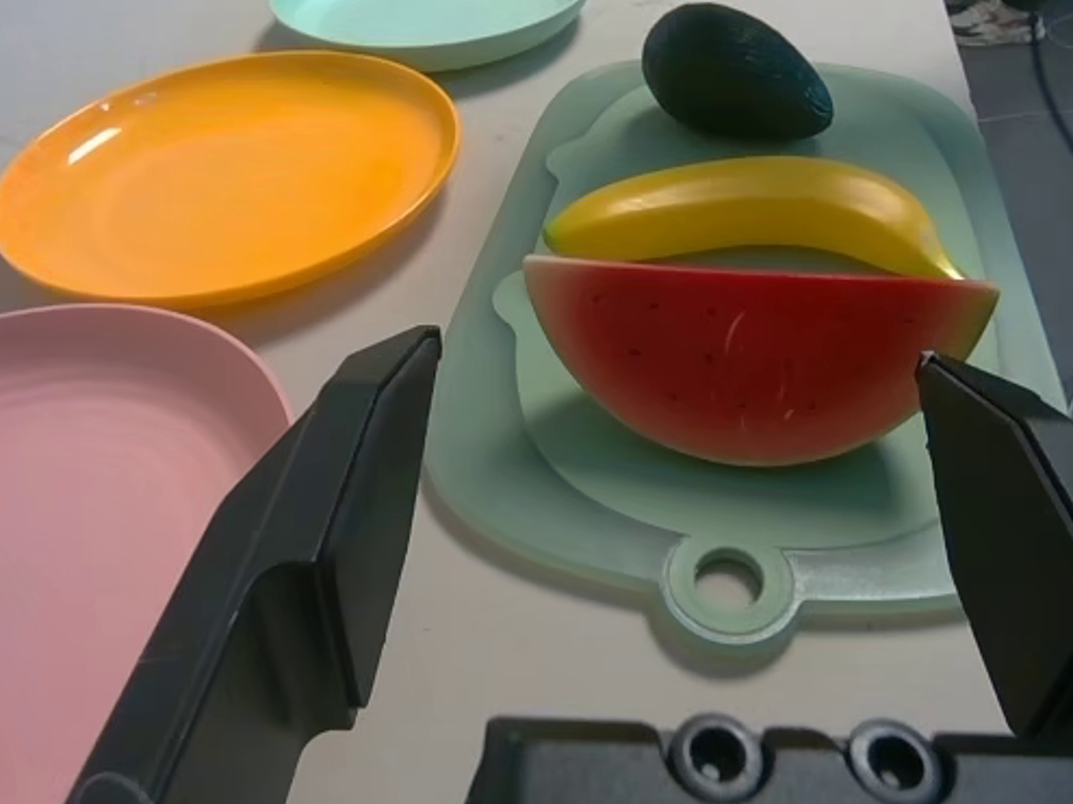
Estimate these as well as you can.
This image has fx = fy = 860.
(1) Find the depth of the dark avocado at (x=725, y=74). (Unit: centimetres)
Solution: 37 centimetres
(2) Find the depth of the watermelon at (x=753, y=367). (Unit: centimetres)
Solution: 24 centimetres
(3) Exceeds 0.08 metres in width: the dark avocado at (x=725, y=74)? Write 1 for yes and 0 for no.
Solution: 0
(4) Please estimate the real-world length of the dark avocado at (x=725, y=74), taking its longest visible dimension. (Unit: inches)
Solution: 3 inches
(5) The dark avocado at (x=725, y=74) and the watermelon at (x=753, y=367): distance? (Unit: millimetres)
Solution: 182 millimetres
